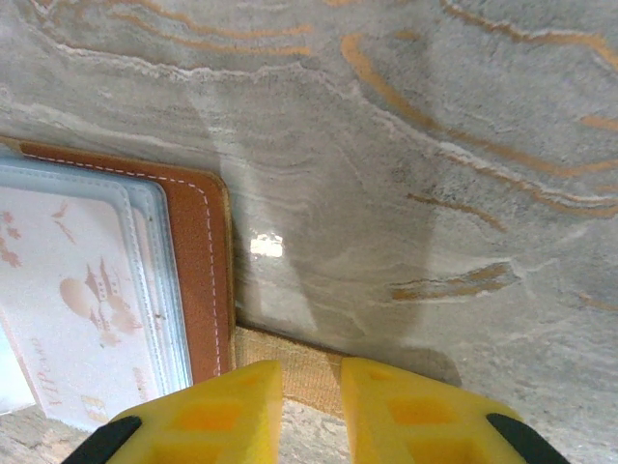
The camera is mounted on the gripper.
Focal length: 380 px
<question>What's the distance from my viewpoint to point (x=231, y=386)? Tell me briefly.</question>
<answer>Along the camera's viewing axis, point (x=231, y=386) is 3.0 inches out.</answer>
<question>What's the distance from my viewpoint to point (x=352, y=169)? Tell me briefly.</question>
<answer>Along the camera's viewing axis, point (x=352, y=169) is 2.8 inches out.</answer>
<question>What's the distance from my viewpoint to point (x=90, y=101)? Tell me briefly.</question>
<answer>Along the camera's viewing axis, point (x=90, y=101) is 3.4 inches out.</answer>
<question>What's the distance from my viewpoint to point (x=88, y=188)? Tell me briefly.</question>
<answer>Along the camera's viewing axis, point (x=88, y=188) is 3.3 inches out.</answer>
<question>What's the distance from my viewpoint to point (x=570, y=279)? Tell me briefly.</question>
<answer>Along the camera's viewing axis, point (x=570, y=279) is 2.7 inches out.</answer>
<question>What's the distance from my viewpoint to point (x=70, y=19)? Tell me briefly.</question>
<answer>Along the camera's viewing axis, point (x=70, y=19) is 3.1 inches out.</answer>
